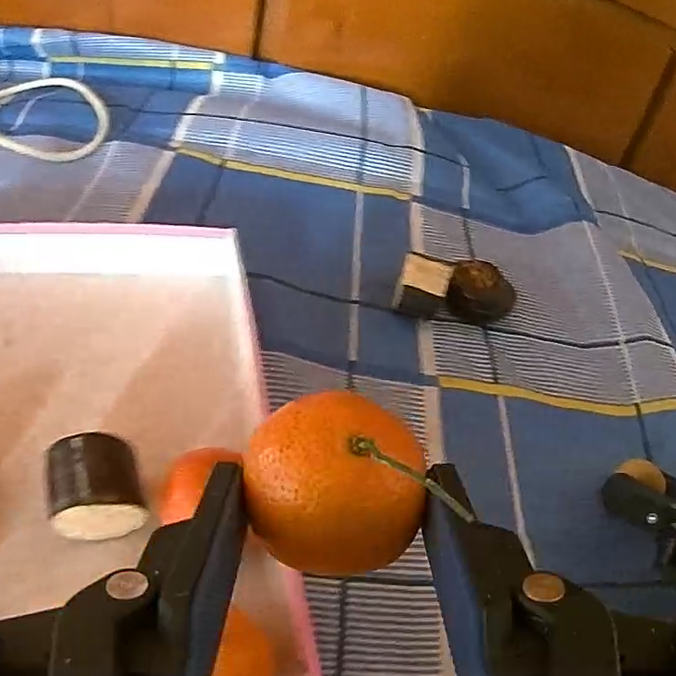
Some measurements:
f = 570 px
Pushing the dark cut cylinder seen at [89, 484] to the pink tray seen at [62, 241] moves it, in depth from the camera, farther
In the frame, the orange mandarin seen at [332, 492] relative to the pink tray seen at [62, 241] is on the right.
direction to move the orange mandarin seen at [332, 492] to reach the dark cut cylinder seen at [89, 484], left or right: left
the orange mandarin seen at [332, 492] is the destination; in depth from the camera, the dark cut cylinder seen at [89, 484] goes closer
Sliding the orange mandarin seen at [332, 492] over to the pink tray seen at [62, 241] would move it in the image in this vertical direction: up.
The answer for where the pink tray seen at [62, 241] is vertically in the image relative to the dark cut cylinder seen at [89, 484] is up.
